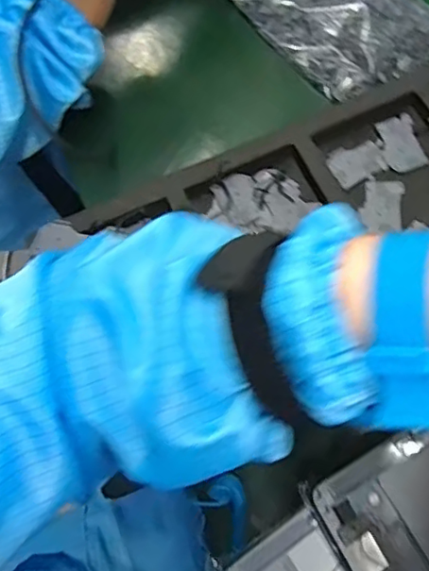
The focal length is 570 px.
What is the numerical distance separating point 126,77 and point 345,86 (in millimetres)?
220

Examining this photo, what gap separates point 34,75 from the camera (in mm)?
461

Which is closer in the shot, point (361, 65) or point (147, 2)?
point (361, 65)

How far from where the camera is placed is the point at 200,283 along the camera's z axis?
0.214m

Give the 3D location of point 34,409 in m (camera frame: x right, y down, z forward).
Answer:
(-0.069, 0.047, 0.228)

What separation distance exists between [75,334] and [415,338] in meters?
0.128

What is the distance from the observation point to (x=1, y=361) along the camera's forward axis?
0.745ft

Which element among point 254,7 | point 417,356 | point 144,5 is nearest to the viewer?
point 417,356

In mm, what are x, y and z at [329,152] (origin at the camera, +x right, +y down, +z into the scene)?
(99, -115, 480)

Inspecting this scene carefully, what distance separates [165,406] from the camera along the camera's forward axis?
8.13 inches

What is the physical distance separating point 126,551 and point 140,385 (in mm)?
388

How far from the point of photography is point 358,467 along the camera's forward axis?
1.015 feet

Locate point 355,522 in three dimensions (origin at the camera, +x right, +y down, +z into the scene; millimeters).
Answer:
(73, 122, 298)

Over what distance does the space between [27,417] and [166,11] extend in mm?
548

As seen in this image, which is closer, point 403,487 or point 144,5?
point 403,487

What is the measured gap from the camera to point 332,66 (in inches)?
20.01

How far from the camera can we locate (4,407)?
0.735 feet

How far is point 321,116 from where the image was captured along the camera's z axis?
476 millimetres

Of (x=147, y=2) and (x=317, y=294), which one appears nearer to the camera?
(x=317, y=294)

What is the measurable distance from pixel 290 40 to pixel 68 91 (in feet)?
0.720

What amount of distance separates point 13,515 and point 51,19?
38.1 centimetres

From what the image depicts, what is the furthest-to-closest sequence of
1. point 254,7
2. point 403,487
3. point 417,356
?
point 254,7 → point 403,487 → point 417,356

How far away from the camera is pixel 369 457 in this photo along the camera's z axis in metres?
0.310
